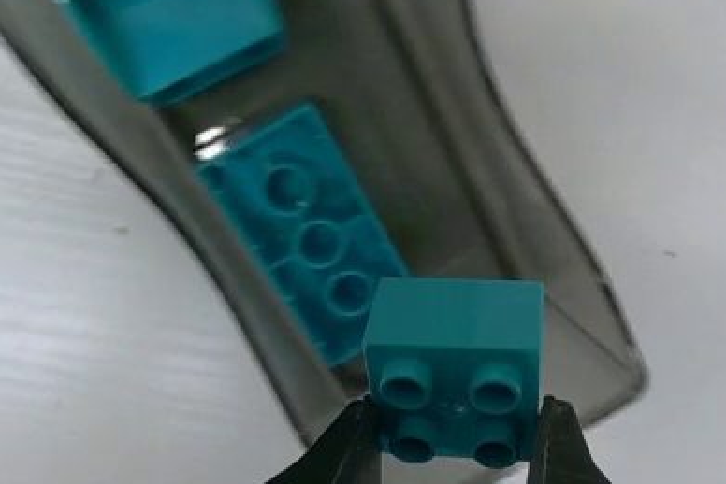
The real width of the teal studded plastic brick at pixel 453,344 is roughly 3.0 centimetres.
